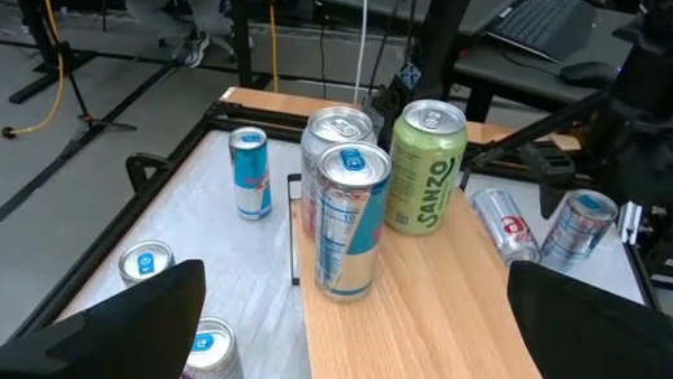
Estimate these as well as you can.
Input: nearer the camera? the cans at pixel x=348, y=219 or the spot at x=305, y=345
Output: cans at pixel x=348, y=219
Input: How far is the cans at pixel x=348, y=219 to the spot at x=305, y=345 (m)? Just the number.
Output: 0.25
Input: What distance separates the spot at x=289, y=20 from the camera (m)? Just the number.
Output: 3.17
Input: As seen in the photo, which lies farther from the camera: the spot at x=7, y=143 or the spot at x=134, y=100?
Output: spot at x=134, y=100
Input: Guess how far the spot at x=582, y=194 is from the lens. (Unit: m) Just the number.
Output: 0.52
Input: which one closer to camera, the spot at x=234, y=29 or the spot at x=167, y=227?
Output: spot at x=167, y=227
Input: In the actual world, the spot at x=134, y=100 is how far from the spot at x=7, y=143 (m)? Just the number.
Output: 0.71
